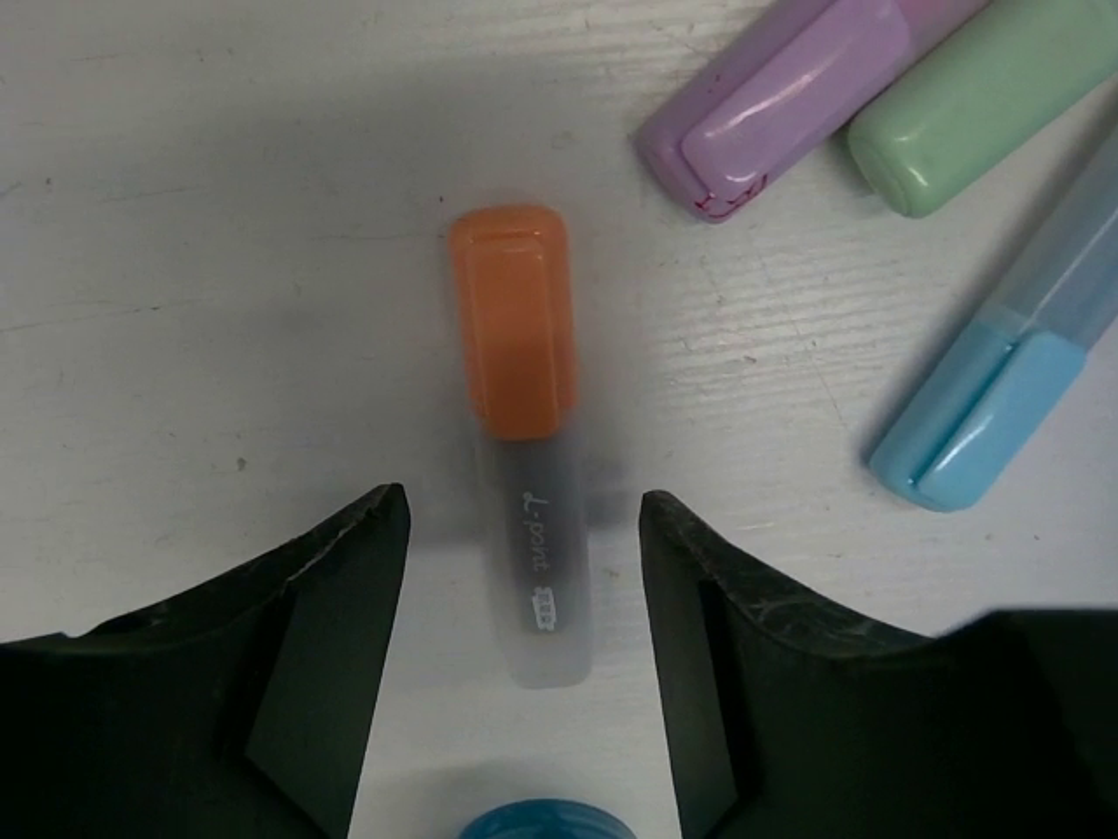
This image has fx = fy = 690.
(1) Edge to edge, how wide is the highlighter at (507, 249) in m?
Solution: 0.022 m wide.
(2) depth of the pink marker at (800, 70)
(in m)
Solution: Its depth is about 0.115 m.
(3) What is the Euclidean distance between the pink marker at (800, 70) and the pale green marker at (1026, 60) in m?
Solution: 0.038 m or so.
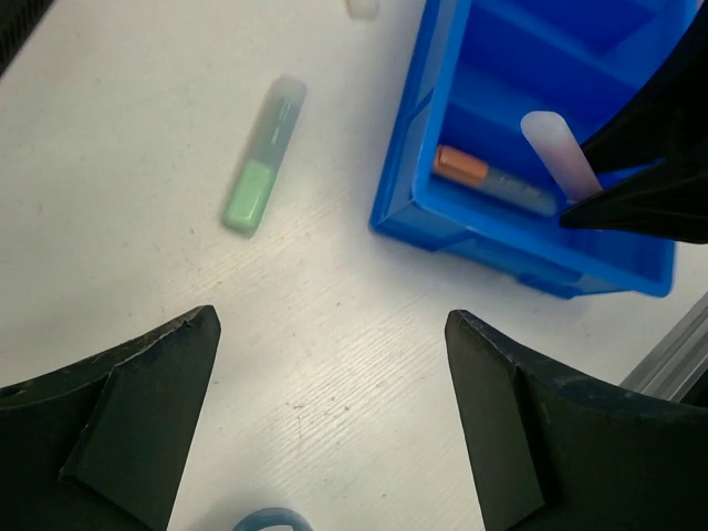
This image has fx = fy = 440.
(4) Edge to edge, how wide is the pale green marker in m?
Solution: 0.023 m wide.
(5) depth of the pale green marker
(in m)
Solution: Its depth is about 0.317 m.
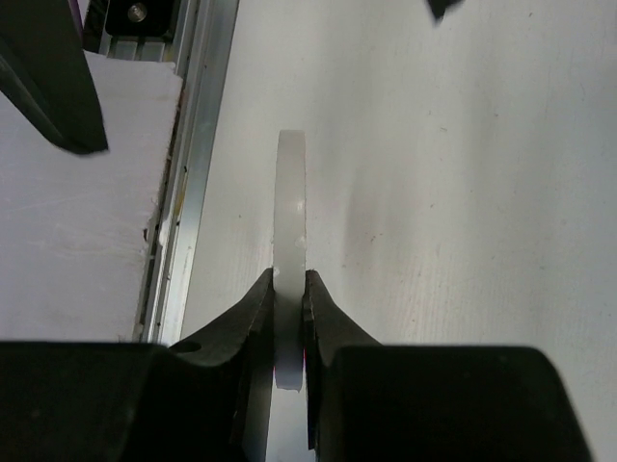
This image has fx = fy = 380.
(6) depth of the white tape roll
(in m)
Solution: Its depth is about 0.115 m.
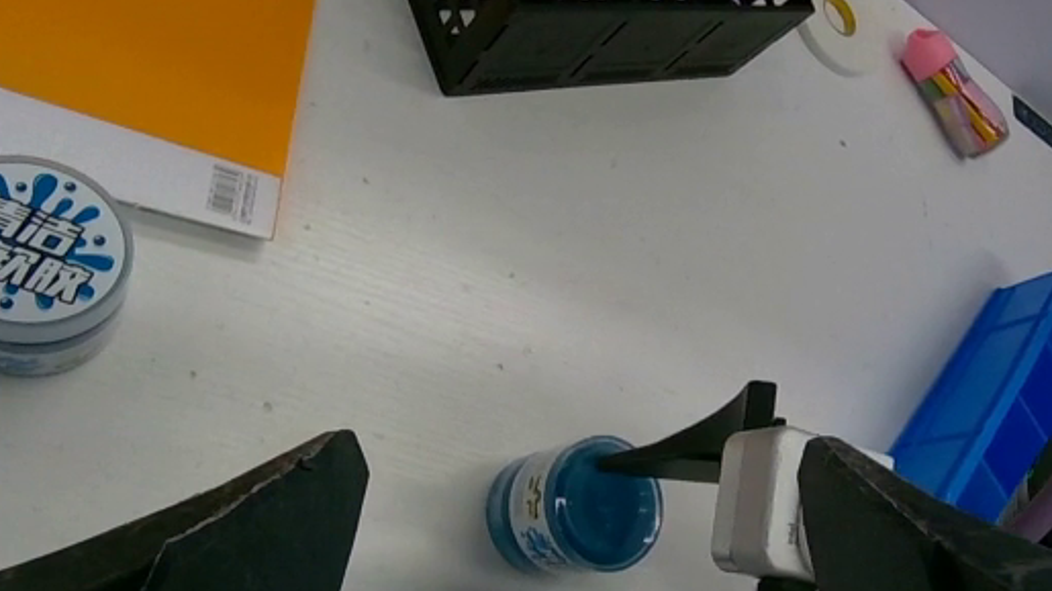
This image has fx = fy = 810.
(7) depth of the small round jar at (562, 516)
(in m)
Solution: Its depth is about 0.362 m.
